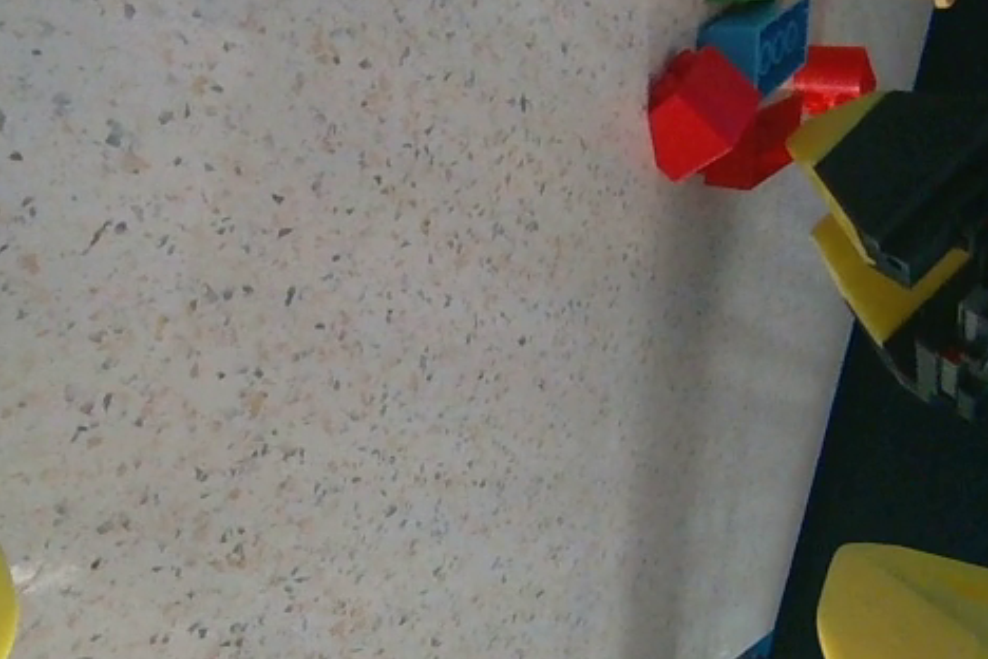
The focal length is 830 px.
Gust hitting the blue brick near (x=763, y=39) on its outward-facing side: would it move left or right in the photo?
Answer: left
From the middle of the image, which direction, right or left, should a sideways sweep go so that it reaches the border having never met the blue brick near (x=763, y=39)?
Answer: left
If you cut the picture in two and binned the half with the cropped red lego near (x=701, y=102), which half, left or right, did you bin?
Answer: right
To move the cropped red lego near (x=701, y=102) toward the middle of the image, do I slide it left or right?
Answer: left
